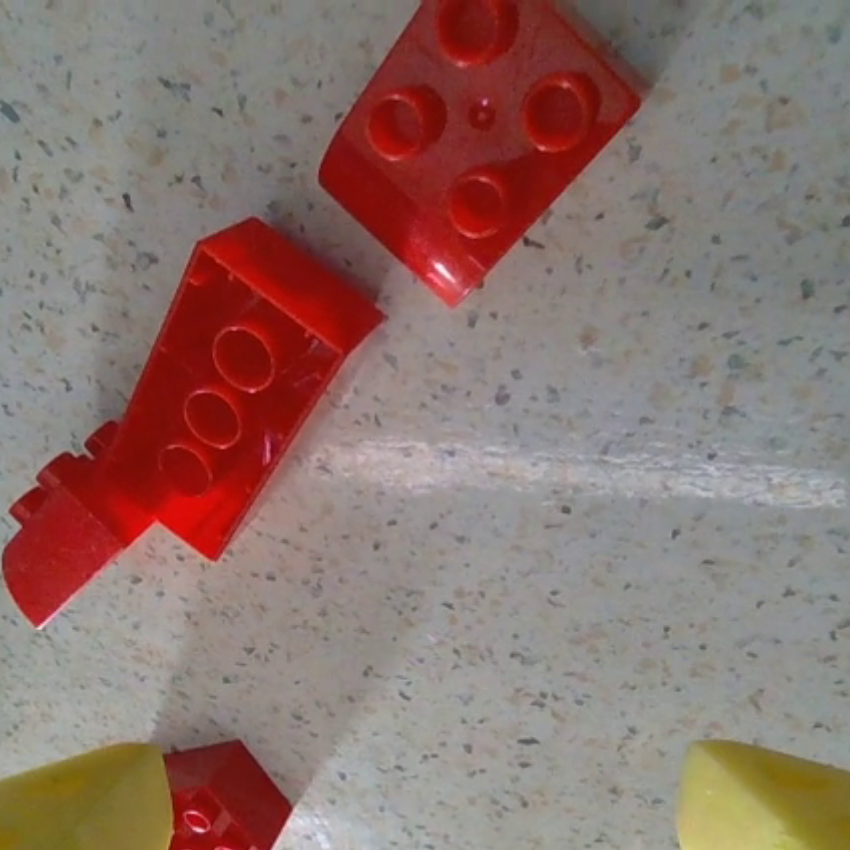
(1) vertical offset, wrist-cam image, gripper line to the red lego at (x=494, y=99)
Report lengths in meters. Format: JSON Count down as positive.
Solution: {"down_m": -0.073}
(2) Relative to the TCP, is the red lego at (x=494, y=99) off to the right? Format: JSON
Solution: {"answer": true}
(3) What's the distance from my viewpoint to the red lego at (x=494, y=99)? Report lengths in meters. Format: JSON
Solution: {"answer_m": 0.108}
